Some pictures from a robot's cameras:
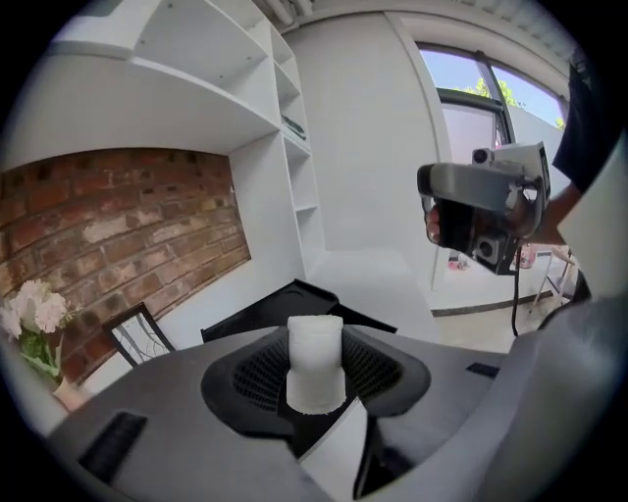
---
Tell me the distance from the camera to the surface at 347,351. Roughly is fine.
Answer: 95 mm.
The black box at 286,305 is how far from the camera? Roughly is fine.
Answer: 297 mm.
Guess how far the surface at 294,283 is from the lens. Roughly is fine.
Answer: 370 mm.
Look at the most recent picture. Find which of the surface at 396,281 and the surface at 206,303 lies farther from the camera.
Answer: The surface at 396,281.
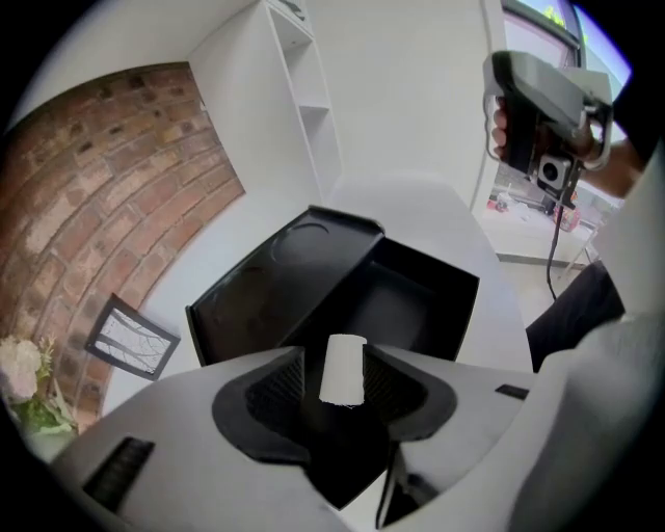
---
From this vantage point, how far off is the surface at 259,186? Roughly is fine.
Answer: 389 mm.
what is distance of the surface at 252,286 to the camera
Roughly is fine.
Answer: 175 mm.
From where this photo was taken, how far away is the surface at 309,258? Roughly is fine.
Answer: 188 mm.
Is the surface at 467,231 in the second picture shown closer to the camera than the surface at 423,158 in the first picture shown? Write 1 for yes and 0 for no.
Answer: 1
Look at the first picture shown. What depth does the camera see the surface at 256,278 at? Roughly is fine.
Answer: 495 mm.
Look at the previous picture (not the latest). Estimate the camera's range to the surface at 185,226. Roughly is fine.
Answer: 395 mm.
